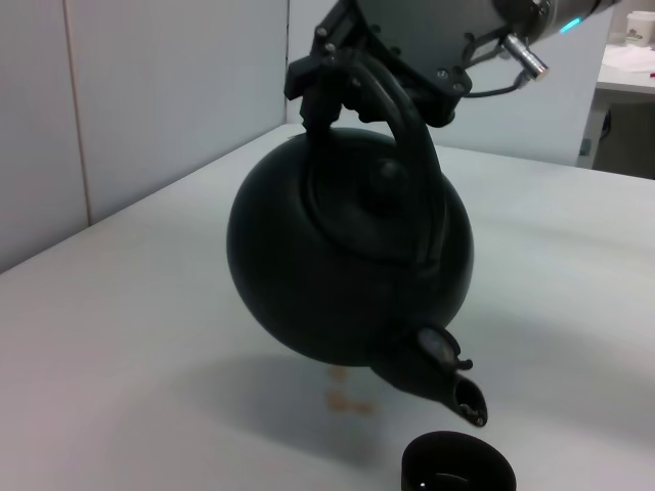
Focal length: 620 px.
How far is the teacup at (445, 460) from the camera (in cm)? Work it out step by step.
Actual size ≈ 5.0 cm
Edges: (401, 460), (507, 460)
Apparent size = 507 − 401 = 106 px
Depth = focal length × actual size / apparent size = 620 × 5.0 / 106 = 29.2 cm
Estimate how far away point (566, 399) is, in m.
0.380
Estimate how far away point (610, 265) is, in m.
0.543
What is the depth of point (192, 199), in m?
0.629
